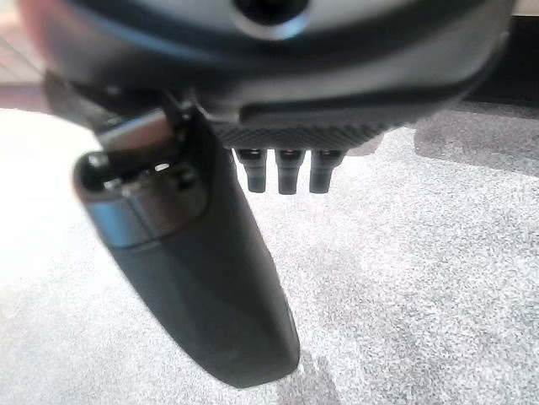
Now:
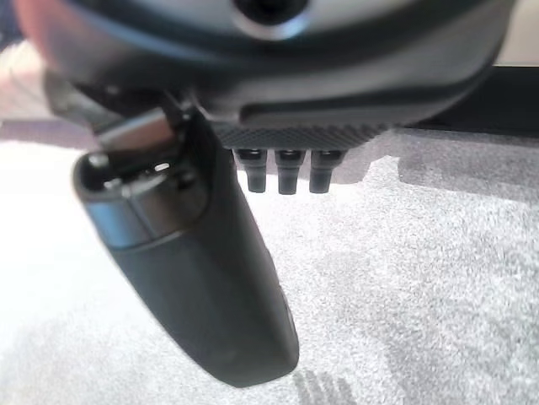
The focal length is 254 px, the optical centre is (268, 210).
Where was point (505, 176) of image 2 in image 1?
[531, 152]
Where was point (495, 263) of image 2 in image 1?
[519, 243]
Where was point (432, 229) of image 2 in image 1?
[450, 205]
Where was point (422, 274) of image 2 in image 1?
[438, 253]
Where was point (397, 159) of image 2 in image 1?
[414, 130]
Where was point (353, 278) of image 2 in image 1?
[360, 255]
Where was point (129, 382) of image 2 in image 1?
[106, 361]
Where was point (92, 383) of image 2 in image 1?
[65, 360]
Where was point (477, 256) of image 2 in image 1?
[500, 236]
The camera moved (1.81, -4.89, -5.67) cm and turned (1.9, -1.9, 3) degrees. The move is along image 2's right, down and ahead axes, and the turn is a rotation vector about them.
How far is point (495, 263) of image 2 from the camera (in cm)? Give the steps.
Match in image 1: (519, 243)
Lens distortion: small
With the camera's turn undone = (519, 243) rotated by (-1.9, 1.9, -3) degrees = (539, 239)
Parallax in x = 539 − 495 = 44 px
Pixels from centre = 539 − 268 = 271 px
Depth = (focal length × move right − pixels from centre × move ahead) ÷ parallax = (254 × 1.81 − 271 × (-5.67)) ÷ 44 = (459.74 − (-1536.57)) ÷ 44 = 1996.31 ÷ 44 = 45.4 cm
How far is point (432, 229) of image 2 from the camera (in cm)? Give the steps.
Match in image 1: (450, 205)
Lens distortion: small
With the camera's turn undone = (450, 205) rotated by (-1.9, 1.9, -3) degrees = (463, 203)
Parallax in x = 463 − 432 = 31 px
Pixels from centre = 463 − 268 = 195 px
Depth = (focal length × move right − pixels from centre × move ahead) ÷ parallax = (254 × 1.81 − 195 × (-5.67)) ÷ 31 = (459.74 − (-1105.65)) ÷ 31 = 1565.39 ÷ 31 = 50.5 cm
